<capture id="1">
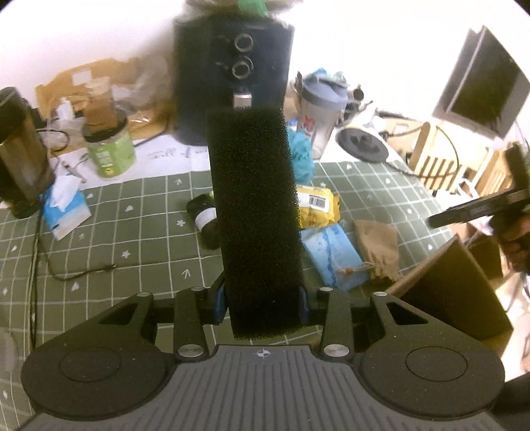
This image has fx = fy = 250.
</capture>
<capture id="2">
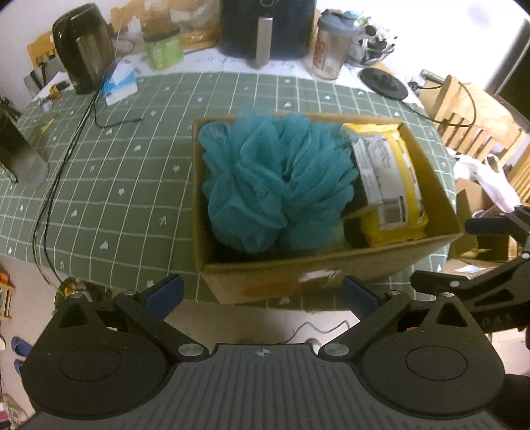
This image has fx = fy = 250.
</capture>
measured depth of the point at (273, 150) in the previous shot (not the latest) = 11 centimetres.
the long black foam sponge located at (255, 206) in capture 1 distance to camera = 11 centimetres.
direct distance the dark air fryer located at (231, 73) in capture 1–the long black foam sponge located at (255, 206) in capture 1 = 38 centimetres.
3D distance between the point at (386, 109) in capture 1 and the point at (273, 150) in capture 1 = 112 centimetres.
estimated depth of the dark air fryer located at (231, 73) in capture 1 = 38 centimetres.
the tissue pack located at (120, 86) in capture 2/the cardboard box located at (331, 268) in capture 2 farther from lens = The tissue pack.
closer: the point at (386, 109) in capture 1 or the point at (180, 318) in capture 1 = The point at (180, 318) in capture 1.
